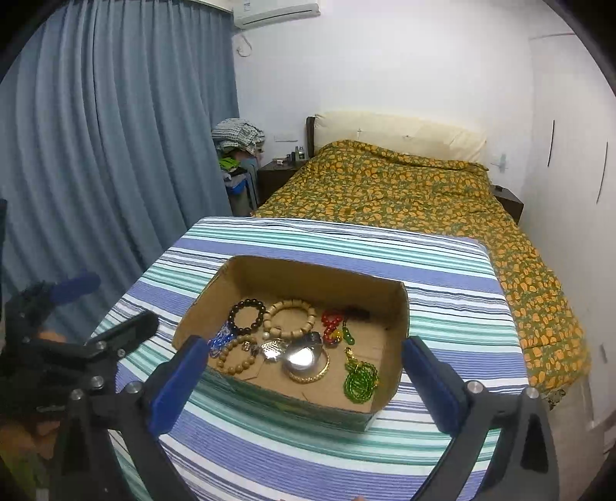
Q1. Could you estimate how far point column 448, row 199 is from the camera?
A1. 143.5 centimeters.

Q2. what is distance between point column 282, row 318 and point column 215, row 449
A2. Around 24.1 centimeters.

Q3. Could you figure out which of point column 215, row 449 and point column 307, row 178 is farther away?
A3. Point column 307, row 178 is farther.

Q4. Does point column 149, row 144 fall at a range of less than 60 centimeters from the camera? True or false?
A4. False.

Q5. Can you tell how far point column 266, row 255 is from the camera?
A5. 54.7 centimeters from the camera.

